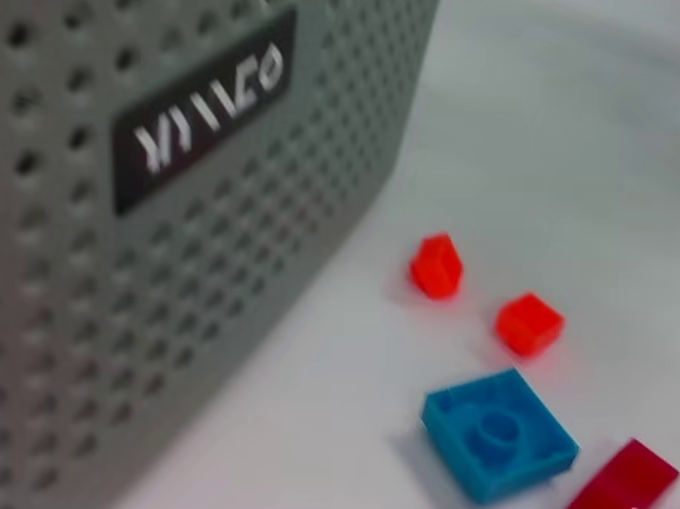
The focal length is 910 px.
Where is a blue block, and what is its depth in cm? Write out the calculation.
Position in the image: (498, 438)
Edges: (474, 382), (527, 487)
Apparent span = sqrt((527 - 474)**2 + (487 - 382)**2) = 118 px
Actual span ~ 3.2 cm
Distance = focal length * actual span / apparent span = 910 * 3.2 / 118 = 24.7 cm
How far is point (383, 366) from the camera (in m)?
0.27
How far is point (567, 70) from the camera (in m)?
0.48
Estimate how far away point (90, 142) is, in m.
0.15
